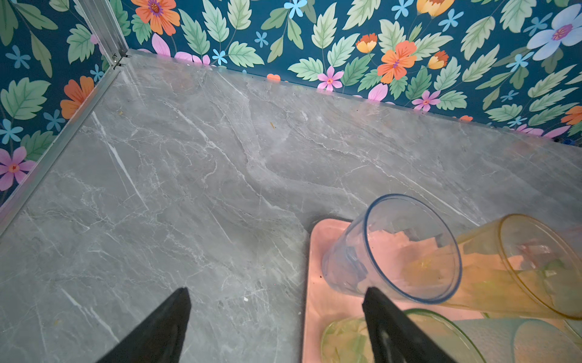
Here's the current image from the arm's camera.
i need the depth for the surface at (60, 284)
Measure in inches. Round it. 9 inches
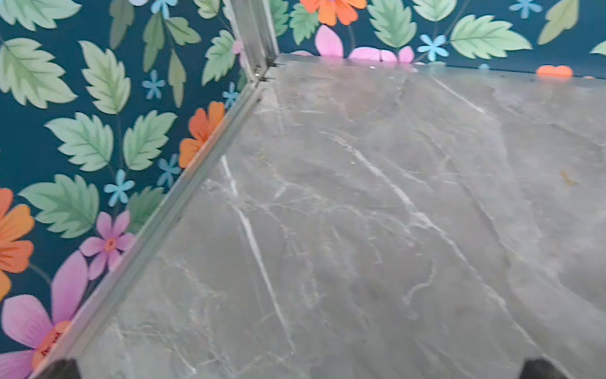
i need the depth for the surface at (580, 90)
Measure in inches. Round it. 17 inches
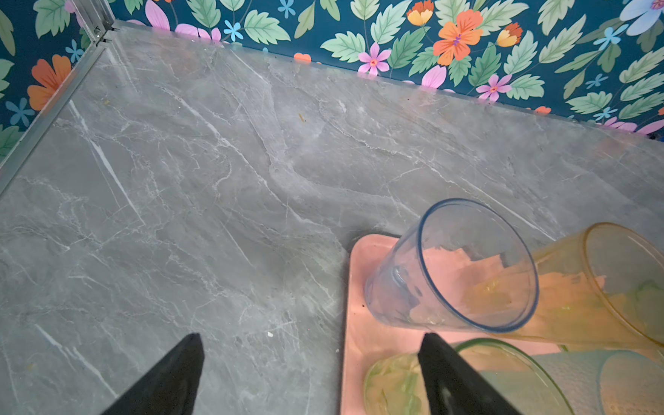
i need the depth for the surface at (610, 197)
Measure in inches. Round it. 18 inches
